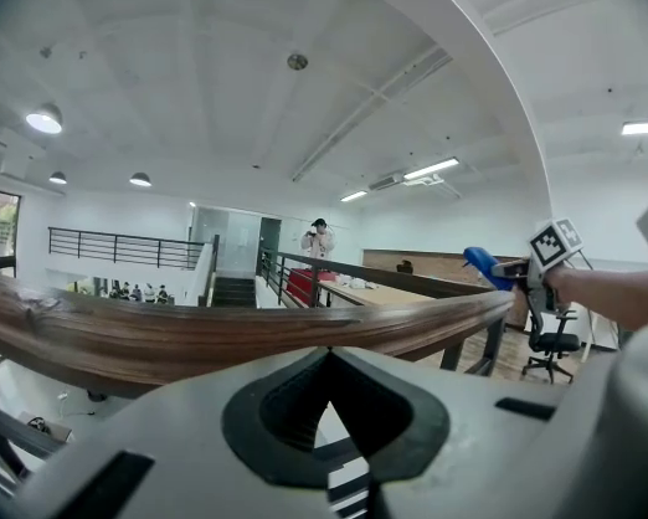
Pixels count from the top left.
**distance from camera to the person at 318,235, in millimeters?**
3343 mm.

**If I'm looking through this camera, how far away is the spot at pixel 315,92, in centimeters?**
241.9 cm.

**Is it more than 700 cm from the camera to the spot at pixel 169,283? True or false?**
False.

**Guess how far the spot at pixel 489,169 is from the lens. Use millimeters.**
3003 mm.

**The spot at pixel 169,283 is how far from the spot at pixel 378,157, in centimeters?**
683.3 cm.

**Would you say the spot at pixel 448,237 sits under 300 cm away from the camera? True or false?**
False.

